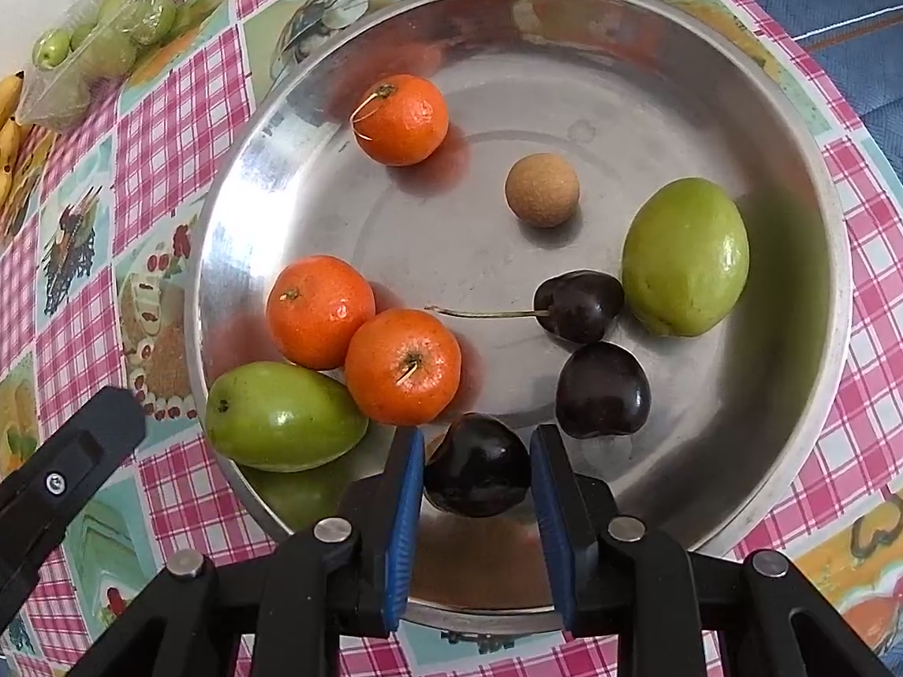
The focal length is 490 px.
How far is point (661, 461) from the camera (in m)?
0.143
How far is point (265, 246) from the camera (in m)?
0.194
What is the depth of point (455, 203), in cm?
18.6
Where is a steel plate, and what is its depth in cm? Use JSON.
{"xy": [684, 102], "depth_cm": 15.8}
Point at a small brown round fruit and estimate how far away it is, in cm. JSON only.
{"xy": [541, 191], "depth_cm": 15.5}
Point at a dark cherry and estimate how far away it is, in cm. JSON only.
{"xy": [475, 466], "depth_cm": 11.4}
